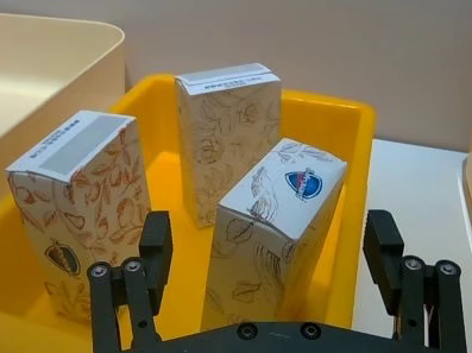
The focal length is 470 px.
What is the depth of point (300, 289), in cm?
21.6
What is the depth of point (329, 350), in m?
0.115
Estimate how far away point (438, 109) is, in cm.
41.4
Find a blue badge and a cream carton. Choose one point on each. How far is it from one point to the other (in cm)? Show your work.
Blue badge: pixel (306, 183), depth ≈ 19.7 cm
Cream carton: pixel (79, 186), depth ≈ 20.6 cm
Gap in the image plane ≈ 9.9 cm
Depth gap = 20.6 - 19.7 = 0.9 cm
Straight-line distance = sqrt(gap in the image plane^2 + depth gap^2) = sqrt(9.9^2 + 0.9^2) = 9.9 cm
